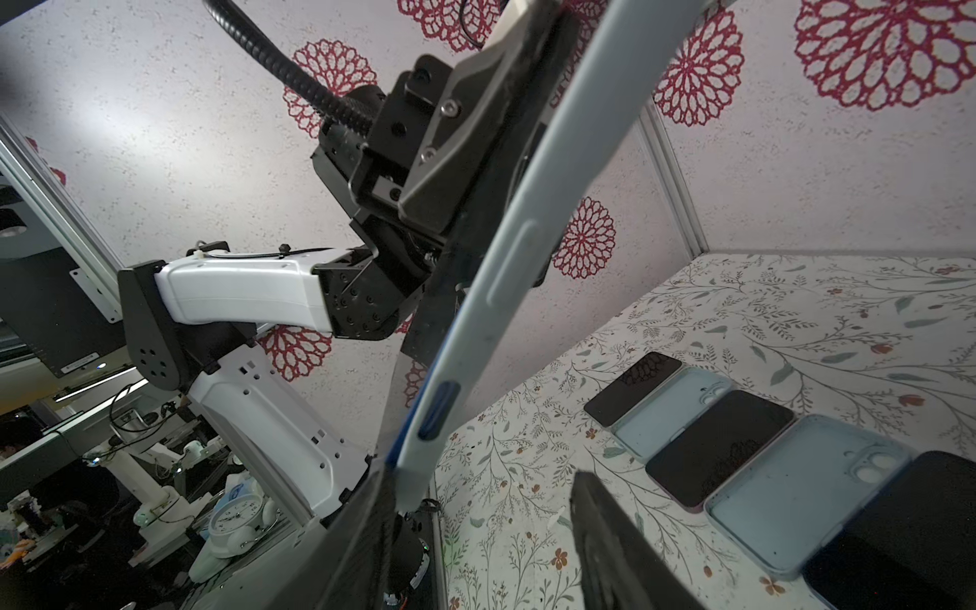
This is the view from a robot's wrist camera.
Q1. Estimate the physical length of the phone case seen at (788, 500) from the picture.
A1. Approximately 15.2 cm.

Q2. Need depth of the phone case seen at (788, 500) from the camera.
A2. Roughly 29.2 cm.

